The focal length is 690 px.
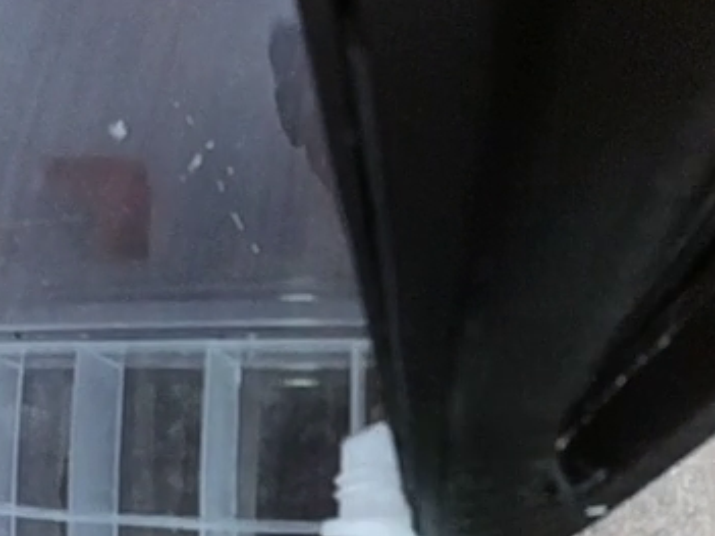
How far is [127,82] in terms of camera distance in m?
0.10

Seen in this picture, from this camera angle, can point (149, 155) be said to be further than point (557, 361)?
Yes

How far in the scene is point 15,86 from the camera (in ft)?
0.33

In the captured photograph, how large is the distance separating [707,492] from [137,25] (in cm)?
13.1

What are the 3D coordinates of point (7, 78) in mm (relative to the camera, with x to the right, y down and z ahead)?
(-56, -32, 98)

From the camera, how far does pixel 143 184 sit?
116mm

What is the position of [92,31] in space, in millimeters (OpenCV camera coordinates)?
(-40, -36, 95)

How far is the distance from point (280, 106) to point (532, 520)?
2.93 inches

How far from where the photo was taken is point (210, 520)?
12.1 cm

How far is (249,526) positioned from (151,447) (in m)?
0.03

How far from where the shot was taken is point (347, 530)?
8.0 cm

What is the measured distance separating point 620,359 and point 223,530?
9.0 centimetres

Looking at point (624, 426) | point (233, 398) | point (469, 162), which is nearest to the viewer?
point (469, 162)

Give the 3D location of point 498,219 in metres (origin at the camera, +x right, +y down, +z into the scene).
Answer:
(0.006, -0.002, 0.031)

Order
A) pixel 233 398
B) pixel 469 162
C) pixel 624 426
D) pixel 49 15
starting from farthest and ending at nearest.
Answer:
pixel 233 398 → pixel 49 15 → pixel 624 426 → pixel 469 162

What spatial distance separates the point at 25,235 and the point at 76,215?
12mm

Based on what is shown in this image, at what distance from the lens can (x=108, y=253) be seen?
0.13 metres

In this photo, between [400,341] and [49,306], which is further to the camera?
[49,306]

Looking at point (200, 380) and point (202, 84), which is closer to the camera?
point (202, 84)

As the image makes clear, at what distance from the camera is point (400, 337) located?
1.60 inches

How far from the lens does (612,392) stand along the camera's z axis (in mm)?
59

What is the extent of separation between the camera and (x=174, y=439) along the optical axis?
5.07 inches

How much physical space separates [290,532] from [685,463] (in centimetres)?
7.8
